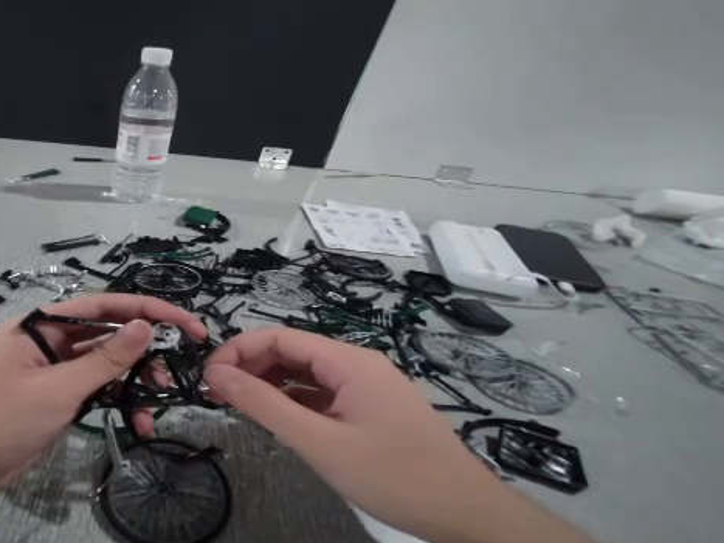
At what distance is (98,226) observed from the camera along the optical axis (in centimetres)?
45.8

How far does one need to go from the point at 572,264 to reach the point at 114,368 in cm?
57.9

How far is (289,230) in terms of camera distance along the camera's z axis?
1.895ft

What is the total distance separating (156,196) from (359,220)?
254 mm

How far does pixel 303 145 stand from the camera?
0.814 meters

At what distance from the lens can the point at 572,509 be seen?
353 millimetres

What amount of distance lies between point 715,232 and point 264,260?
64.4 centimetres

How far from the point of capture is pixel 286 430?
0.213m

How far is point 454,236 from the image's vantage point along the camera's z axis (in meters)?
0.626

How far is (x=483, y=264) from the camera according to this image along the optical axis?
0.567 meters

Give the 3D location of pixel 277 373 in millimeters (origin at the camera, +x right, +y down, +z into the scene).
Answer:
(-42, 72, 271)

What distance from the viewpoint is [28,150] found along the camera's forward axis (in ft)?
1.984

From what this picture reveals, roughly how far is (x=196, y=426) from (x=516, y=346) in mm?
290

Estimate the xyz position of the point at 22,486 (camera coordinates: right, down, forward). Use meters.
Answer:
(-0.160, 0.149, 0.208)

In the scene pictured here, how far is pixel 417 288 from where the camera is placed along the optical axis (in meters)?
0.537

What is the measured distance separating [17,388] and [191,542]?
0.134m

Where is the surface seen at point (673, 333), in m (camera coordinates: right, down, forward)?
(0.244, 0.069, 0.600)
